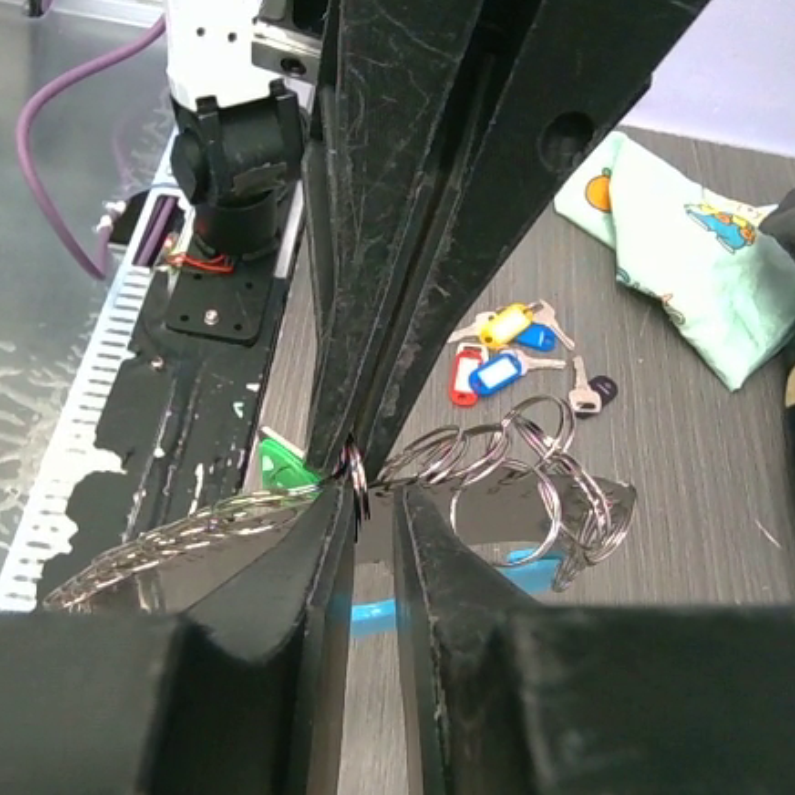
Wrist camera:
From the fingertips, how far forward (along the gripper axis) is the red-tagged key located at (473,354) in centimeters?
Answer: Around 30.9 centimetres forward.
How far is the red-tagged key located at (473,354) laterally from where the fingertips are in centimeters?
Answer: 7.1 centimetres to the right.
In this wrist-cam shot, is the blue-tagged key located at (536,336) on the left or the right side of the fingers?
Answer: Right.
Please report the distance between the lens and the blue-tagged key located at (536,336). (in centimeters)
Answer: Its depth is about 57.2 centimetres.
